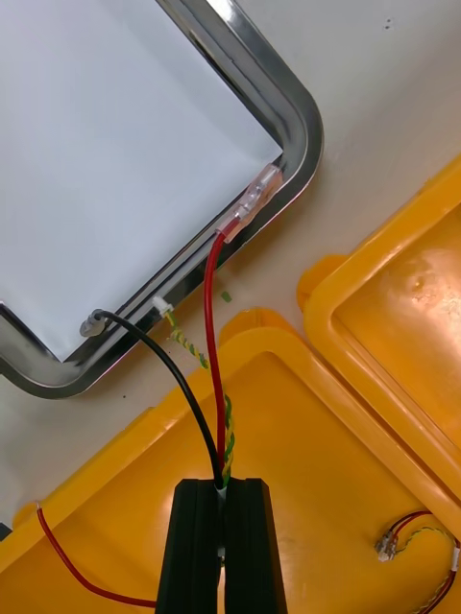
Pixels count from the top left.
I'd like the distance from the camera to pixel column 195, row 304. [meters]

0.269 meters

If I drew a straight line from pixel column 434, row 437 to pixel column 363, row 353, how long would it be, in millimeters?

68 millimeters

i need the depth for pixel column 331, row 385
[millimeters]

209 millimeters

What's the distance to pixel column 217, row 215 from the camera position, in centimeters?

24.7 centimeters

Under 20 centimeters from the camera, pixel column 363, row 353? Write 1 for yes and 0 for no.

0

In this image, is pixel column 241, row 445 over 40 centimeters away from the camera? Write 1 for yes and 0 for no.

0

